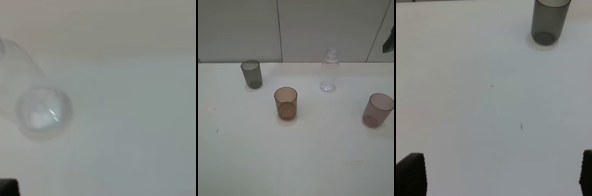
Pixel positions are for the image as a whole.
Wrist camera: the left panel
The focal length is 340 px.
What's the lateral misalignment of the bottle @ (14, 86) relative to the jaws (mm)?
150 millimeters left
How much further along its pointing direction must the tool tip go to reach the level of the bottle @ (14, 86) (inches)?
About 12.0 inches
